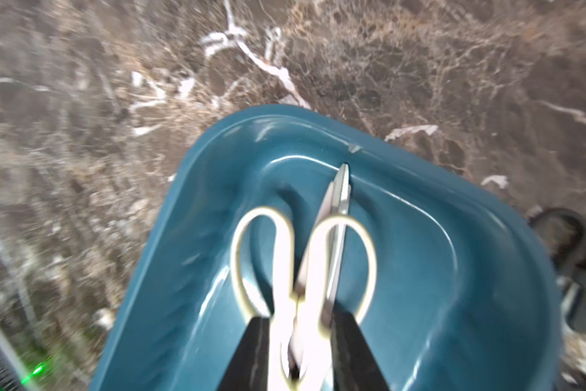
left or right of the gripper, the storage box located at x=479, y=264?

right

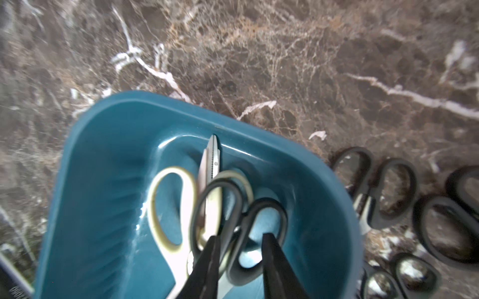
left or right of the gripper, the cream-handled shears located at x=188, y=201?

left

